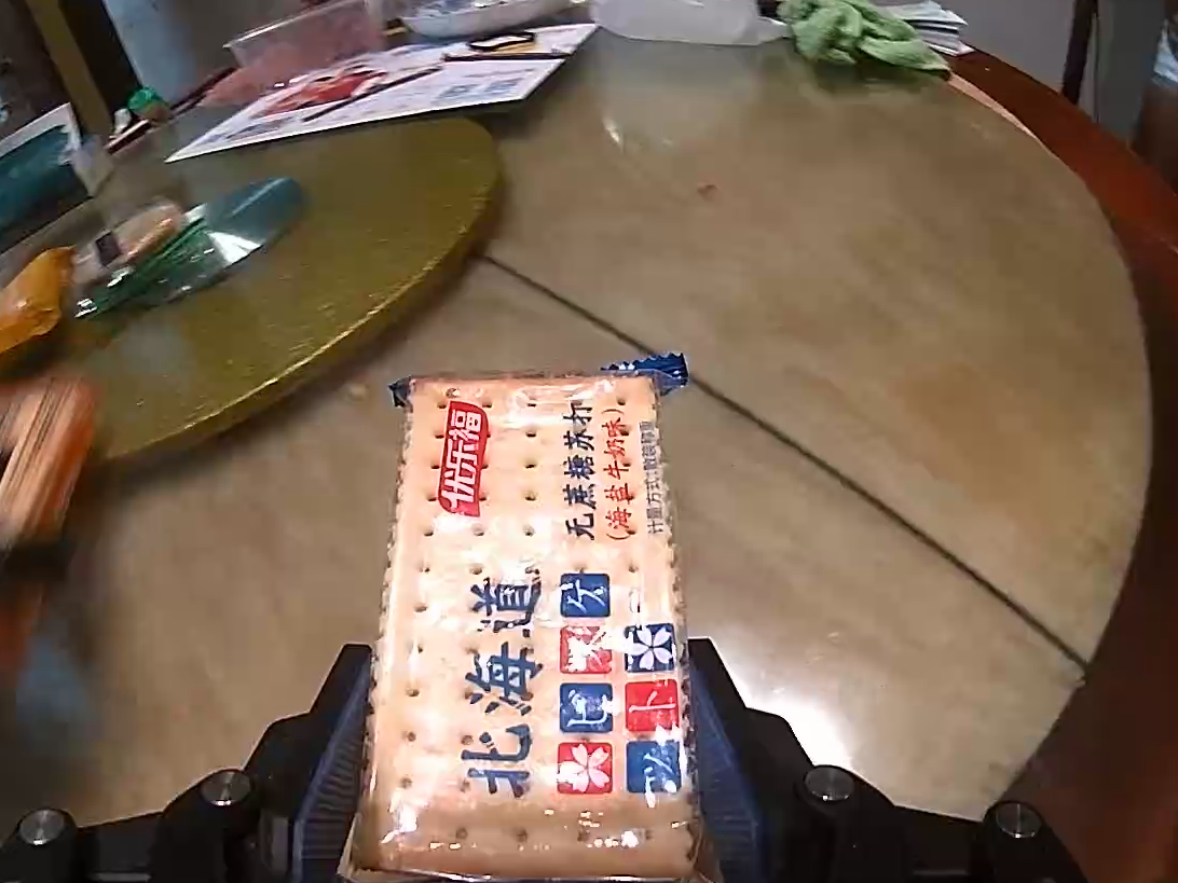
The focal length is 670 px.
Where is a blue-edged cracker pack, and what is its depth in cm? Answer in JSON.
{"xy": [534, 576], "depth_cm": 12.0}
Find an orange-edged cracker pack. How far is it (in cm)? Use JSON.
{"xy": [27, 457], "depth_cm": 17.5}
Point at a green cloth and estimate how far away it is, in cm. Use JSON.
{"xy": [858, 31], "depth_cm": 31.5}
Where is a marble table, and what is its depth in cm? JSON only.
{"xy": [804, 317], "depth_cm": 21.5}
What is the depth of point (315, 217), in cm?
30.2
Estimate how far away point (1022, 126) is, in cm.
28.0
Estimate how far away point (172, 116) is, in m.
0.62
